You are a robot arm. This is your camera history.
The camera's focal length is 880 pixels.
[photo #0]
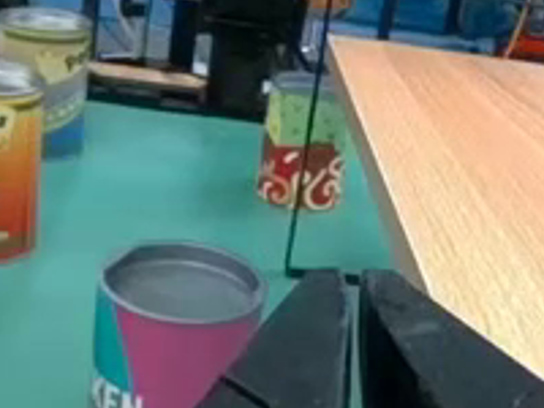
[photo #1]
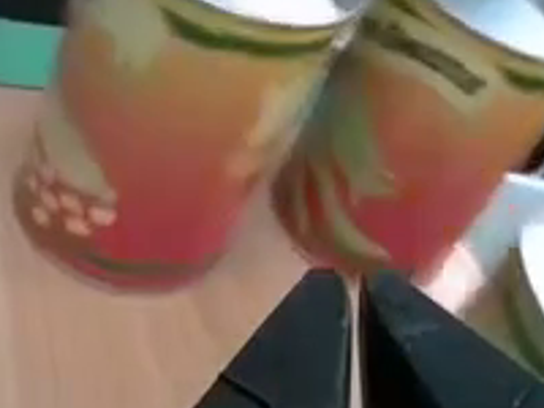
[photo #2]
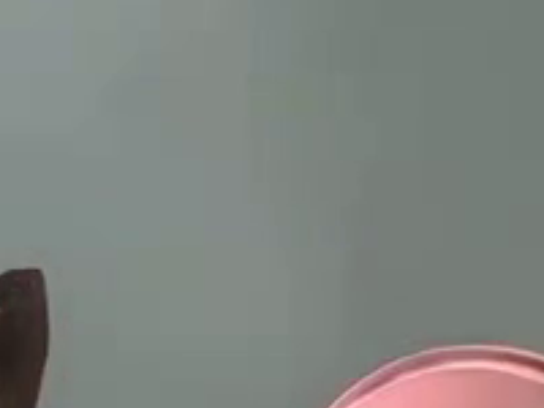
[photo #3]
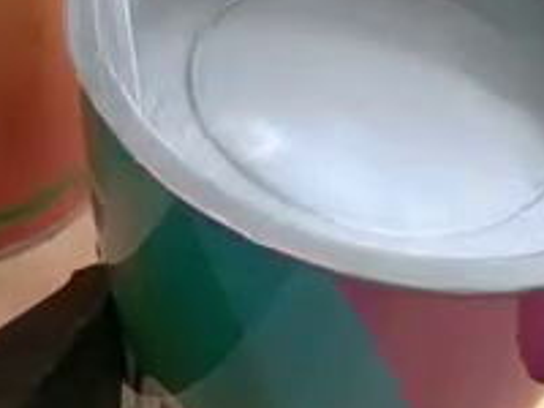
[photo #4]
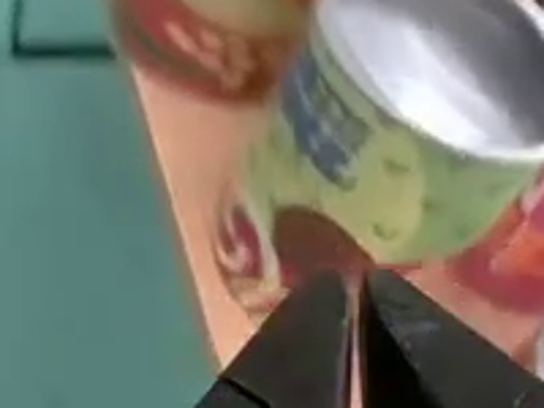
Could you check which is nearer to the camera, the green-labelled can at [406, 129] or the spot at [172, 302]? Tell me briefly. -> Looks like the green-labelled can at [406, 129].
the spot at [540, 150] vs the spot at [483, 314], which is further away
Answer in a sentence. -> The spot at [483, 314] is deeper.
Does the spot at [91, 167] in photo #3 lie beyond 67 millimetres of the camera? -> yes
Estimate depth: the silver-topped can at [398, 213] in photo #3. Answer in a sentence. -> I'd say 87 millimetres.
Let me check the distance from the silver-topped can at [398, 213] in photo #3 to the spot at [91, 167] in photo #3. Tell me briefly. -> About 31 millimetres.
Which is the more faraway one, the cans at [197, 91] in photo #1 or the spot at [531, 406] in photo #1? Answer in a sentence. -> The cans at [197, 91] in photo #1, it's more distant.
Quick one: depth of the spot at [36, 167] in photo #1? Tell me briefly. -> 244 millimetres.
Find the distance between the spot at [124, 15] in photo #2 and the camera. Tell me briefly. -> Estimated at 316 millimetres.
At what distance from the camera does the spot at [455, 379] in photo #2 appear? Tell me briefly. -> Roughly 154 millimetres.
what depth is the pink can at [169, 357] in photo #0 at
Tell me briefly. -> Roughly 304 millimetres.
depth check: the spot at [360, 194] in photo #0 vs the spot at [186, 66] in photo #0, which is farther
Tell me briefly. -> The spot at [186, 66] in photo #0, I'd say.
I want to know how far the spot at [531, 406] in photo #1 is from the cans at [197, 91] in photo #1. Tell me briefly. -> Just about 145 millimetres.
